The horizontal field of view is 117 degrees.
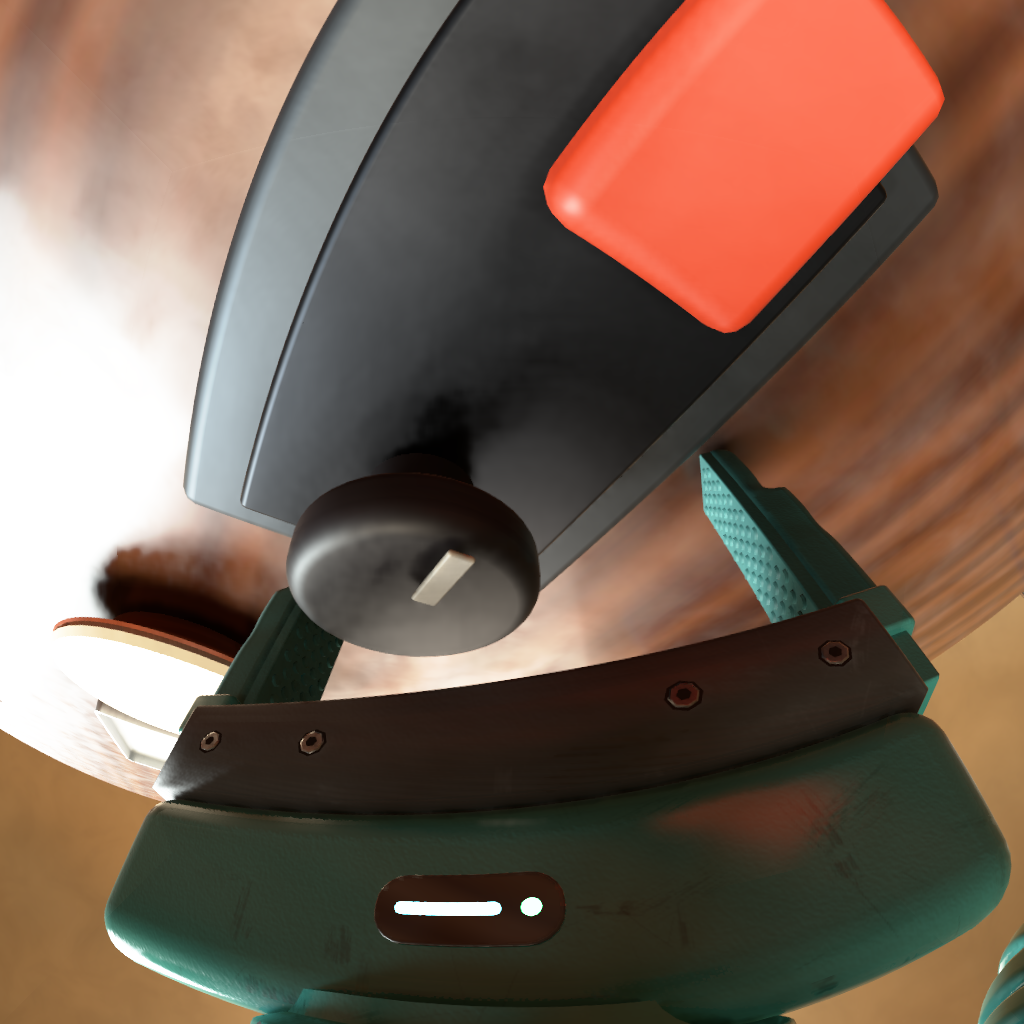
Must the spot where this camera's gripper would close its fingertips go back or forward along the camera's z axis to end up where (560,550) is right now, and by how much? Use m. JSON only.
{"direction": "back", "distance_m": 0.030}

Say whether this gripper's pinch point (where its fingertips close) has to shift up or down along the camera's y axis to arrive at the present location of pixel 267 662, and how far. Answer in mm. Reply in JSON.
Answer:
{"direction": "down", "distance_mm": 32}

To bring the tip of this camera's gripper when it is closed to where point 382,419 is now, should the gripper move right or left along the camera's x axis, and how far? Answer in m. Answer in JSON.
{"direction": "left", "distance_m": 0.026}

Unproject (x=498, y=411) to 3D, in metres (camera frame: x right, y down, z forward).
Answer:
(-0.002, -0.017, 0.084)

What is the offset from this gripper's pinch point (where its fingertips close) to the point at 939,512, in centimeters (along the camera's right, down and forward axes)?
(19.5, -0.2, 2.2)

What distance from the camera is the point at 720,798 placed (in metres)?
0.042

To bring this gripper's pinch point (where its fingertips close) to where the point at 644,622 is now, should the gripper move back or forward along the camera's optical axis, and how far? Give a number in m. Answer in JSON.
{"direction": "forward", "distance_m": 0.062}

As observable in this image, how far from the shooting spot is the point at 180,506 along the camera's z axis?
142mm

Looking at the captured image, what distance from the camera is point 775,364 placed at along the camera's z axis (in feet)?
0.278

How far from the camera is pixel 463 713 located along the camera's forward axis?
0.204 feet

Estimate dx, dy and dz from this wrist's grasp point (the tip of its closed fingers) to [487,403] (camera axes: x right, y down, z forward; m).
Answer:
(-0.008, -0.021, -0.070)

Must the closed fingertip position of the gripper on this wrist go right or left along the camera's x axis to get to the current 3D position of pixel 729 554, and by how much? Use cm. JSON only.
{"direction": "right", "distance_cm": 8.0}

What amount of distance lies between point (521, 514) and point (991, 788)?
7.654 feet

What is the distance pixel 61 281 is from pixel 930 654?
599mm

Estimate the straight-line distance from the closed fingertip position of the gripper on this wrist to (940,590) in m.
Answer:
0.289

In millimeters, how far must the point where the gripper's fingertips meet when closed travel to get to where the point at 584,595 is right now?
56

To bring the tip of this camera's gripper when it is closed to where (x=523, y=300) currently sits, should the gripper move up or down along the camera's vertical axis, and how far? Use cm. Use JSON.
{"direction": "up", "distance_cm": 3.3}

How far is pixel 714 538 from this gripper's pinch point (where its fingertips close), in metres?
0.073

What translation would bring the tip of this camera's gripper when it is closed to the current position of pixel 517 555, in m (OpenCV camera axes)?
(-0.003, 0.004, -0.081)
